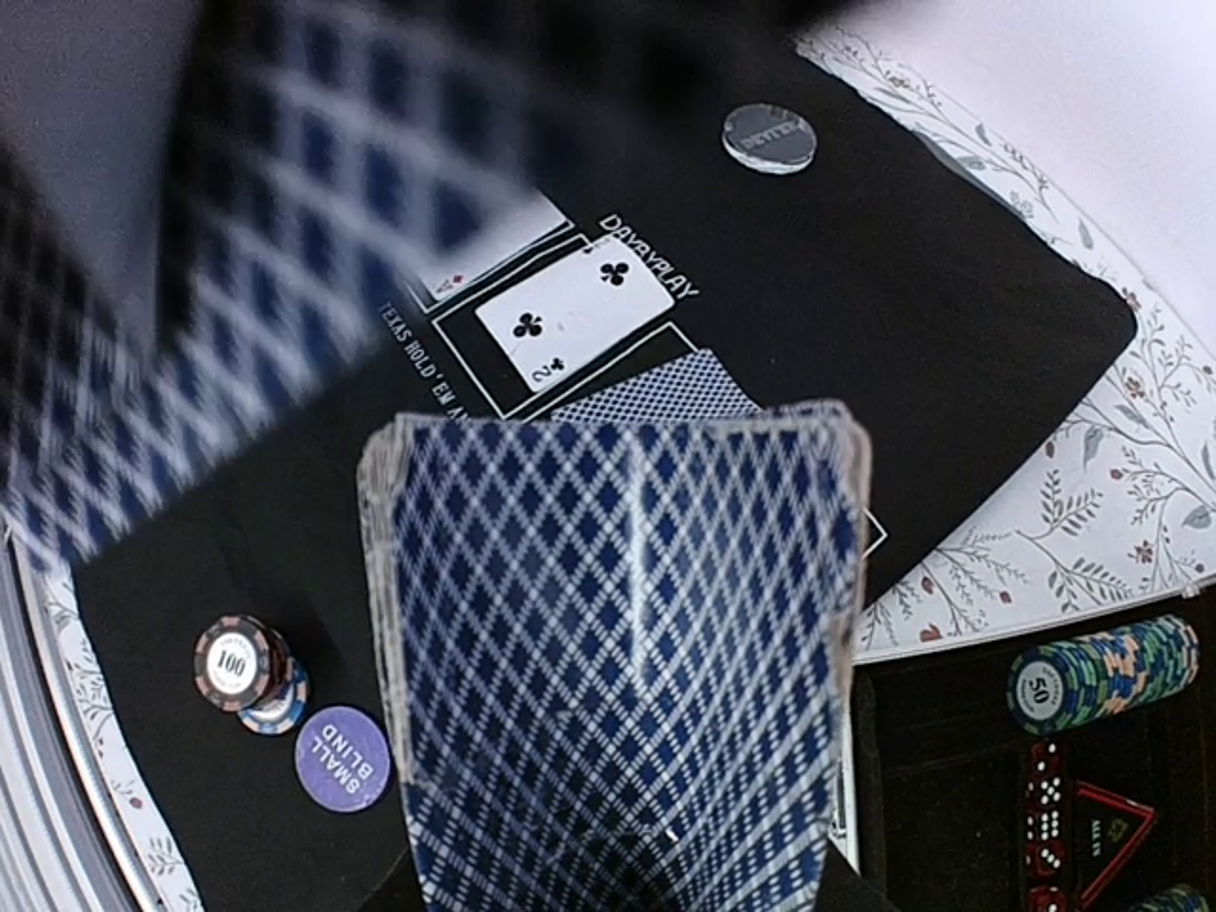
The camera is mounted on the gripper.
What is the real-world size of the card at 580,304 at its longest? 8.5 cm
